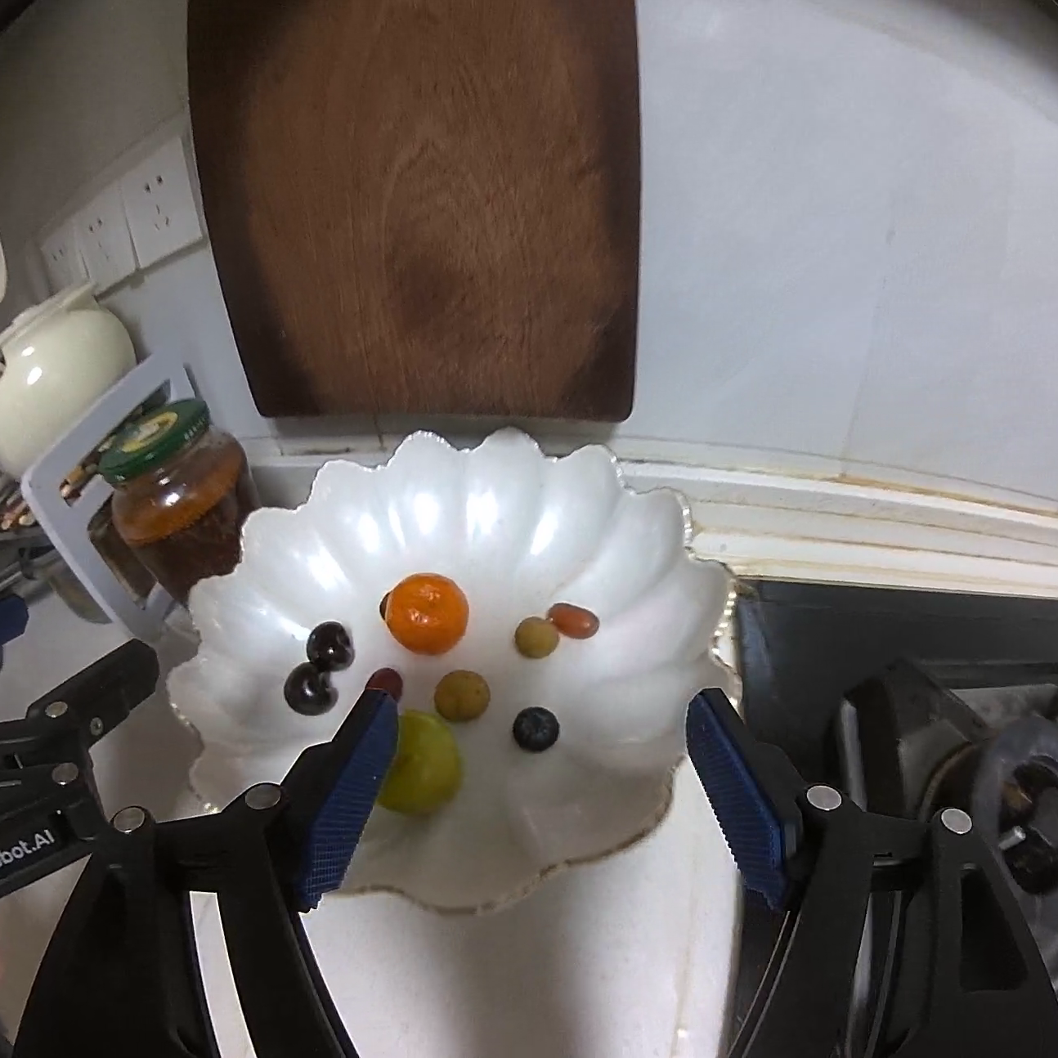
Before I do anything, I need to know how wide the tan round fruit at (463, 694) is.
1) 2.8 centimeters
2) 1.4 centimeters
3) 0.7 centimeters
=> 1)
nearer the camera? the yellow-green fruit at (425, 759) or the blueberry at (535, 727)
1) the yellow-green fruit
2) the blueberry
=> 1)
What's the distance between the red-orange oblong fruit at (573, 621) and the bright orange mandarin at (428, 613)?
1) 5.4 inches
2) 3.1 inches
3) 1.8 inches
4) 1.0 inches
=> 2)
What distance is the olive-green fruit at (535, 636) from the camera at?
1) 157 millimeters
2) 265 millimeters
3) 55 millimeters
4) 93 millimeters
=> 2)
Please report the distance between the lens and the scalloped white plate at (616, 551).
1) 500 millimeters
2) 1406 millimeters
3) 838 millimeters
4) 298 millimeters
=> 4)
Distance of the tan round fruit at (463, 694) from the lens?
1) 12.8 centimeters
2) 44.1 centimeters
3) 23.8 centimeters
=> 3)
